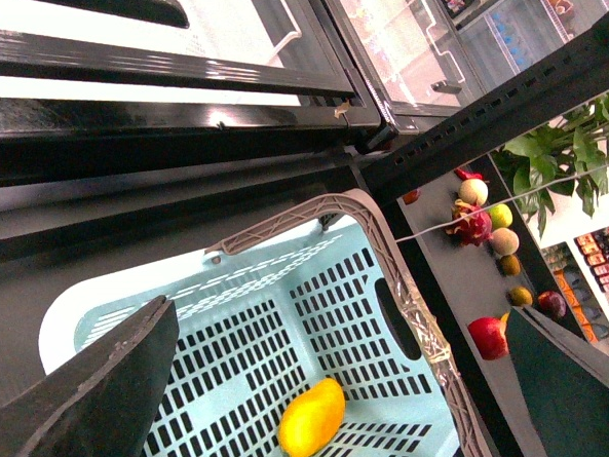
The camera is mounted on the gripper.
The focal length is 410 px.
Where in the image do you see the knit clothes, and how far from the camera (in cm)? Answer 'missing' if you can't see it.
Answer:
missing
